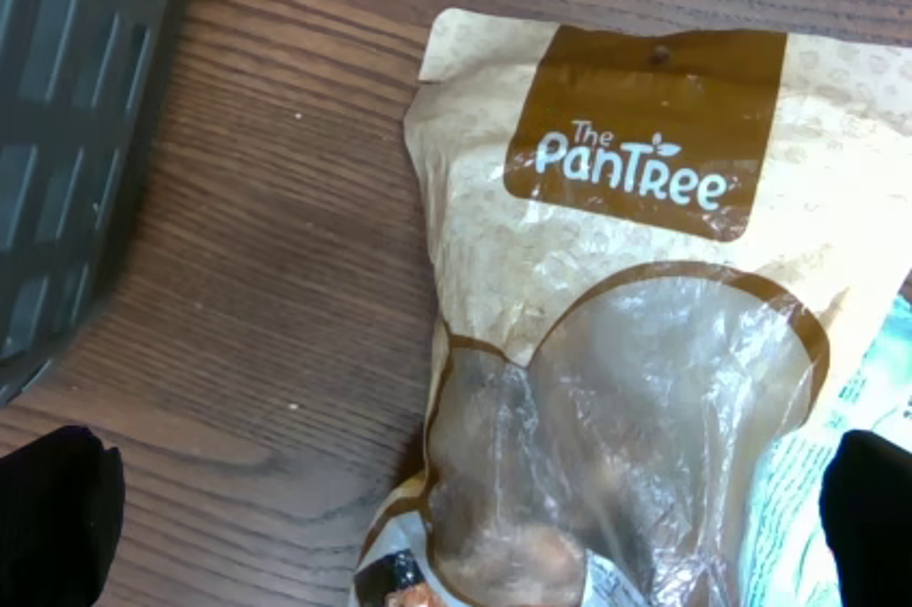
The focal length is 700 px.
Relative to the jaws, the side-to-side position of the tan PanTree snack pouch at <681, 240> is 6.5 cm right.
The tan PanTree snack pouch at <681, 240> appears at a camera distance of 19.5 cm.
